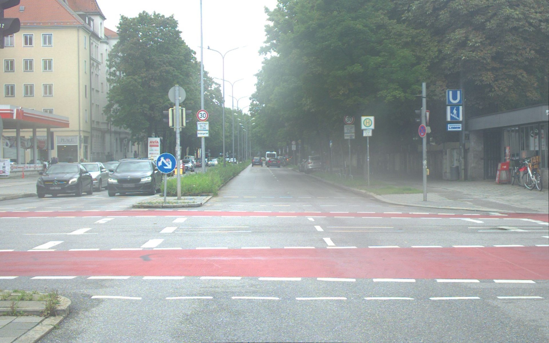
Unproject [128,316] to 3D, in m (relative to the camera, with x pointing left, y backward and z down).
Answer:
(1.35, -9.19, 1.39)

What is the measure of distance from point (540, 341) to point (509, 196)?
2590 cm

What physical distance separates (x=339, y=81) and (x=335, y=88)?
3715mm

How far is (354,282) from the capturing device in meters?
11.7

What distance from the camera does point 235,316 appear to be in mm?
9235

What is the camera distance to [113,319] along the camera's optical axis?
911 cm

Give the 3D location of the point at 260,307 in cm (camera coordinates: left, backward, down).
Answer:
(12, -993, 140)

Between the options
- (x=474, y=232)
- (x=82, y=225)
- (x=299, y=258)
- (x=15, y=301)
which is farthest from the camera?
(x=82, y=225)

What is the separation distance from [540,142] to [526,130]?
2244 mm

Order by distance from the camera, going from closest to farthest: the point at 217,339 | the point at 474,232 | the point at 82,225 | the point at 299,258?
the point at 217,339, the point at 299,258, the point at 474,232, the point at 82,225

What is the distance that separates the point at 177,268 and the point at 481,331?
5.71m

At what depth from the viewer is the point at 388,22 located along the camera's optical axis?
4992 centimetres

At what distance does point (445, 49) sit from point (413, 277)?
36.8m

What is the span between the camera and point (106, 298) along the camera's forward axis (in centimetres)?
1029

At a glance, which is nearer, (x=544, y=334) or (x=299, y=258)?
(x=544, y=334)

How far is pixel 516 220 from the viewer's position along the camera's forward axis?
76.0 feet

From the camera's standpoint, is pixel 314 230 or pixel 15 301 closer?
pixel 15 301

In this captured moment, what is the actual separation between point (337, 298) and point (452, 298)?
1241 millimetres

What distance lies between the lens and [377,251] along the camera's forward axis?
50.7ft

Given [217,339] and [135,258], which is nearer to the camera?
[217,339]

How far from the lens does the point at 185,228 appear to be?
20570 millimetres

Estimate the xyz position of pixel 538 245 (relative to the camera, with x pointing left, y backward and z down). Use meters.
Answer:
(-4.46, -16.41, 1.29)

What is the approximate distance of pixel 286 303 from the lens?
1025 cm
